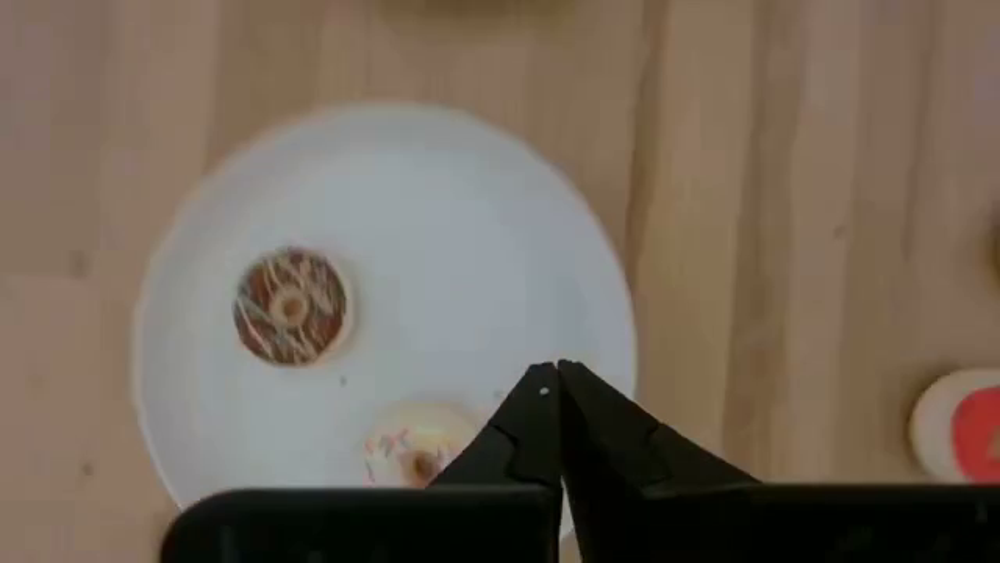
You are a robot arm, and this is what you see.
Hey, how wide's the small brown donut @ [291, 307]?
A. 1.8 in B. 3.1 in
A
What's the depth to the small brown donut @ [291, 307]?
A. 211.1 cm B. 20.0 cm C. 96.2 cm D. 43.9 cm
B
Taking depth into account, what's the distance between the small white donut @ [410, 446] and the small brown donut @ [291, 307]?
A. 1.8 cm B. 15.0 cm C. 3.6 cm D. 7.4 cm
D
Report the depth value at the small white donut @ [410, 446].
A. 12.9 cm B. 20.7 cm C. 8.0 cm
B
